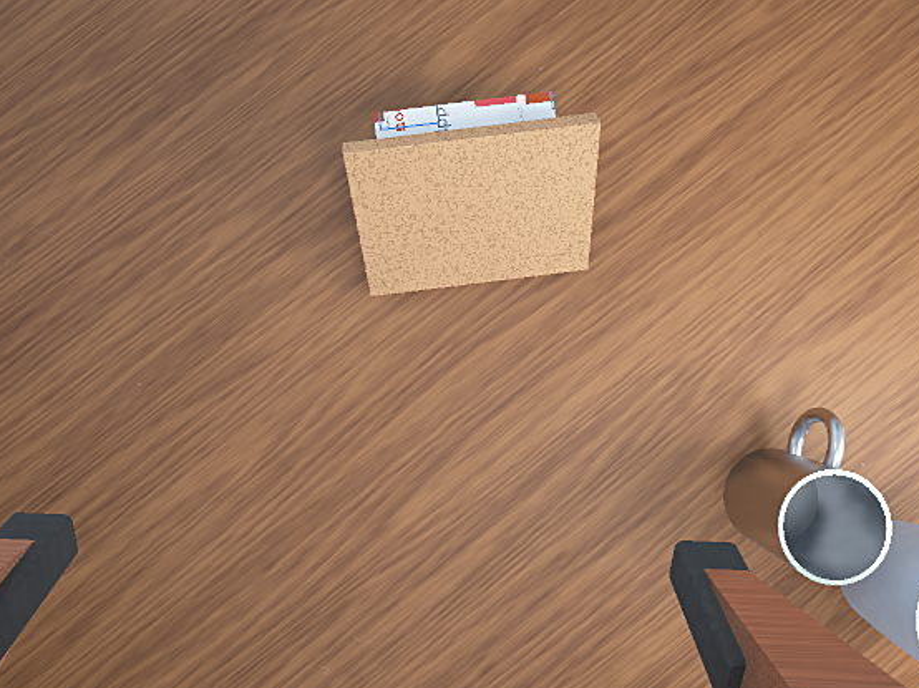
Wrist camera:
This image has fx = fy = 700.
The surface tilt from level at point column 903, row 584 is 89°.
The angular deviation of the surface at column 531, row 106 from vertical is 90°.
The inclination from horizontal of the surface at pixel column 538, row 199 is 45°.
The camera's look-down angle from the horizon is 87°.
